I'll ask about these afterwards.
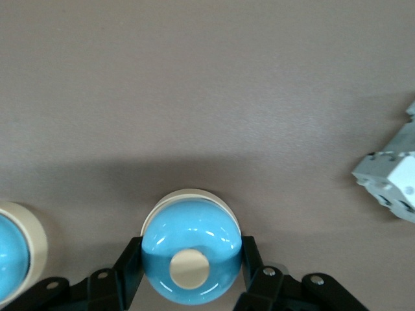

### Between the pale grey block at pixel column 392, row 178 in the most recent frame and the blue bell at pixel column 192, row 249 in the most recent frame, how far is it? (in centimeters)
10.5

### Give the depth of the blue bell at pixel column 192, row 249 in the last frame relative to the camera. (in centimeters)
12.1

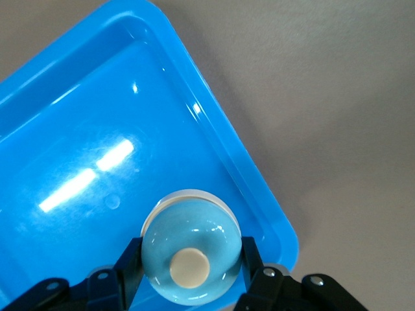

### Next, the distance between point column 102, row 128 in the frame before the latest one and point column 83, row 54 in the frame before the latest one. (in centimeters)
4.9

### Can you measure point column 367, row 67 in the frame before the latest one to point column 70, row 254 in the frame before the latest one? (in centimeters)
22.6

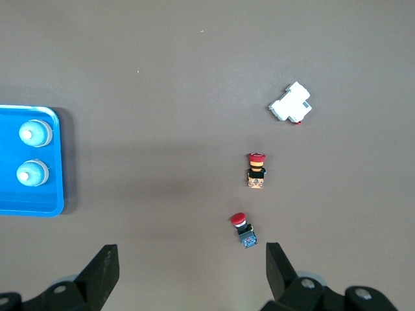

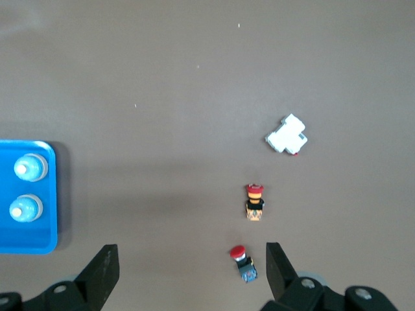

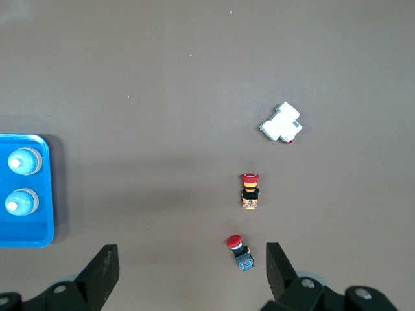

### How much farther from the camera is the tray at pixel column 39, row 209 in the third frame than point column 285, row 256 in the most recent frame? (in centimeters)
47.7

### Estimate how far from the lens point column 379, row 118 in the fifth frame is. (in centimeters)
56.1

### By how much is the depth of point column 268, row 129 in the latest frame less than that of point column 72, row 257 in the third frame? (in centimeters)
11.1

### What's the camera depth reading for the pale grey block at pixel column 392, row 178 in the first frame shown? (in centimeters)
12.4

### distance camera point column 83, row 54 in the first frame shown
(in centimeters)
16.1

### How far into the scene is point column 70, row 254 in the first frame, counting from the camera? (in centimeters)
16.4

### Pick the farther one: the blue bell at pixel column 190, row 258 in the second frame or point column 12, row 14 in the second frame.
point column 12, row 14 in the second frame

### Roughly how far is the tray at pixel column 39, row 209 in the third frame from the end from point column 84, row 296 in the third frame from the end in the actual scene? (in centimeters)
61.5

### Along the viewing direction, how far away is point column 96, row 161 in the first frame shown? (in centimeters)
16.2

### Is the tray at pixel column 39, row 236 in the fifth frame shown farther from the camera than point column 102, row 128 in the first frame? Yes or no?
yes

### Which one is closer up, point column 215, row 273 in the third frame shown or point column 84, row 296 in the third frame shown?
point column 84, row 296 in the third frame shown

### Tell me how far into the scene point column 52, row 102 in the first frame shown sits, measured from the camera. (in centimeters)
16.2

